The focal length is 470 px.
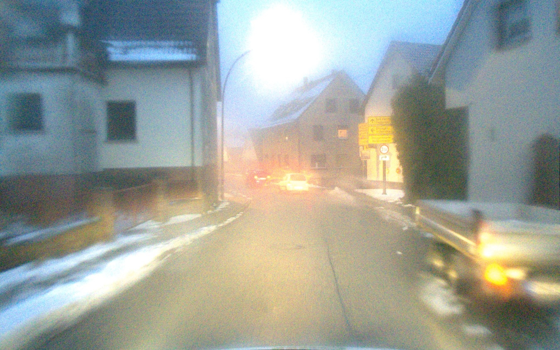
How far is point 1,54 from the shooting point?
14843mm

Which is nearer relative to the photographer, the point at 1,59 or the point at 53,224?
the point at 53,224

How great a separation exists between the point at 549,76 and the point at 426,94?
8.11 metres

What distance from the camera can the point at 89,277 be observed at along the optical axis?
6.09m

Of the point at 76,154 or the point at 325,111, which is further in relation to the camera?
the point at 325,111

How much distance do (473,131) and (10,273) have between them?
12.4m

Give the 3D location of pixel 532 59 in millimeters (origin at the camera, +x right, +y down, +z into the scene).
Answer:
(6277, -2720, 11920)

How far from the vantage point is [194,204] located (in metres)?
14.7

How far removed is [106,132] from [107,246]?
7.52 m

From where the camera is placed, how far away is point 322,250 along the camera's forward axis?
9442mm

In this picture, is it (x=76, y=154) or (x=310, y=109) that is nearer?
(x=76, y=154)

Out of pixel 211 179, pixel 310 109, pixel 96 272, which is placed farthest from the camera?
pixel 310 109

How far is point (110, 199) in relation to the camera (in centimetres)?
938

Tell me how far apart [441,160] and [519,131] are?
631cm

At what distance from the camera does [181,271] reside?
7160mm

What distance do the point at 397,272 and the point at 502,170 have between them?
23.8 ft

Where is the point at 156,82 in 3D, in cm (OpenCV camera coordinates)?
(-413, -277, 1520)

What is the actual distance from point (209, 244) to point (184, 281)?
10.4 feet

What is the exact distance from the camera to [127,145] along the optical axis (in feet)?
49.9

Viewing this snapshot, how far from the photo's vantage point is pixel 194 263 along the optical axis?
784 centimetres

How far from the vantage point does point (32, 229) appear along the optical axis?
7116 millimetres

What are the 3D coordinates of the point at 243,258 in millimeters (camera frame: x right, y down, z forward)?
(-730, 1456, 8369)

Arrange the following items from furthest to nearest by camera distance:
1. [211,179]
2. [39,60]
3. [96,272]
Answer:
[211,179], [39,60], [96,272]
